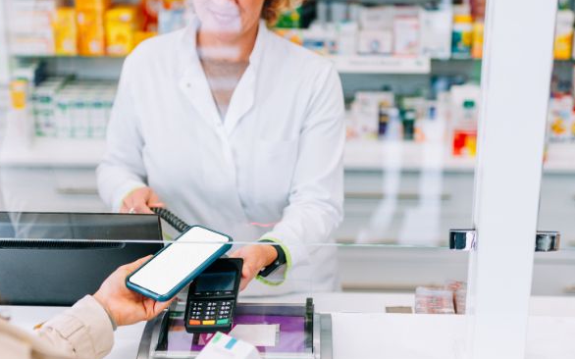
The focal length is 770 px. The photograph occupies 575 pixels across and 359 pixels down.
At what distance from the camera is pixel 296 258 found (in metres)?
1.71

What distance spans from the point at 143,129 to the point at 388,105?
5.31ft

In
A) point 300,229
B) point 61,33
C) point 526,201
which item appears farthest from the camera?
point 61,33

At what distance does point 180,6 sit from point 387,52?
0.95 m

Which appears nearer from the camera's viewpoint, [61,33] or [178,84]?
[178,84]

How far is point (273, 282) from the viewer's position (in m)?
1.74

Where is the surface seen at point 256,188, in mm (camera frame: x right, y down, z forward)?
(-82, 24, 2039)

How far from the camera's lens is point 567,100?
3489mm

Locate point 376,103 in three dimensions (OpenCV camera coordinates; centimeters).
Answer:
(39, -34, 342)

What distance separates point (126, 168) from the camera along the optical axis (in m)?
2.10

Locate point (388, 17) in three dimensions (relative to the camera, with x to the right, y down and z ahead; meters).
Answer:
(0.44, -0.71, 3.37)

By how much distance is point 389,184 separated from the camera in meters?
3.20

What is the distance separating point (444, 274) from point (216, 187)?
1618mm

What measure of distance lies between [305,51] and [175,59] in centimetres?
36

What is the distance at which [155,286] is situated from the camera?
1.47 metres

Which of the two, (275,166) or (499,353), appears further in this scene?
(275,166)

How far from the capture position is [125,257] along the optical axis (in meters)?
1.60

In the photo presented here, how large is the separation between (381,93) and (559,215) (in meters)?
0.94

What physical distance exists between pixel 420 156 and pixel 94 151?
1.41m

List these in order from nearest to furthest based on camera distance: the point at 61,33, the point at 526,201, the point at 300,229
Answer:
1. the point at 526,201
2. the point at 300,229
3. the point at 61,33

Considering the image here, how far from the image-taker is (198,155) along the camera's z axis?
6.76ft

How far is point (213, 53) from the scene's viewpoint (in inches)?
82.1

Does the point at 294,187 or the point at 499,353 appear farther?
the point at 294,187
